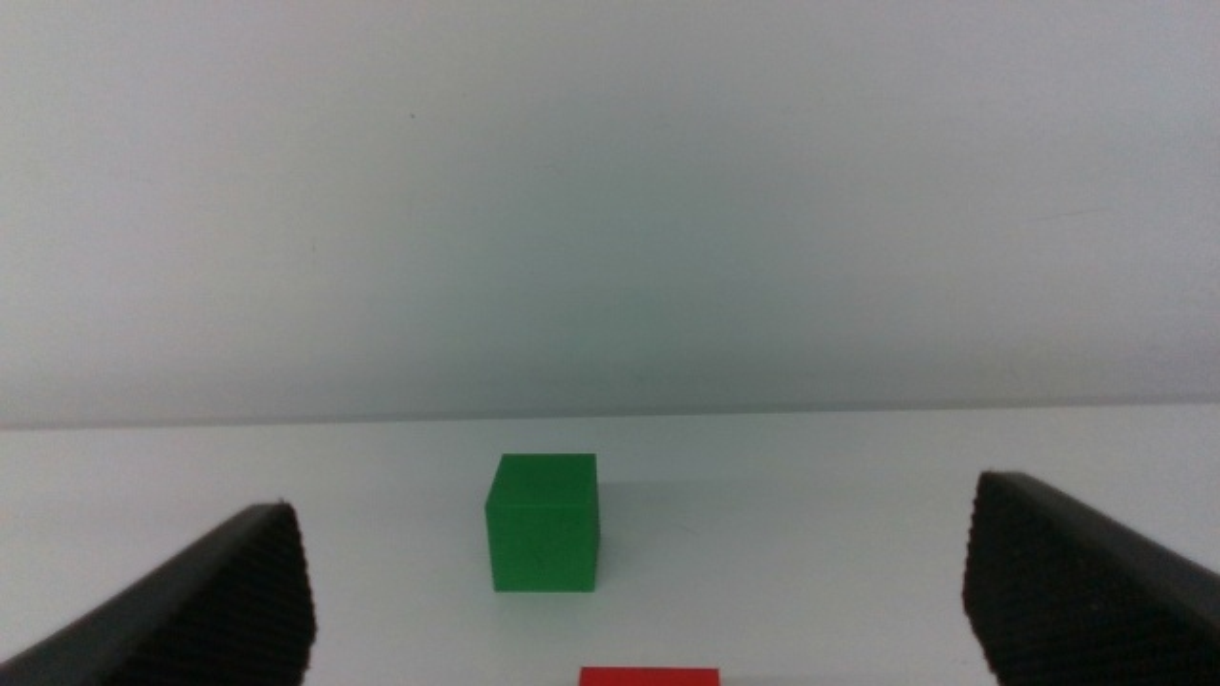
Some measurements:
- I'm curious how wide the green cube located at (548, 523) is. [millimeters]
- 55 millimeters
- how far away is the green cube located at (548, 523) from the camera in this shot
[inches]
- 16 inches
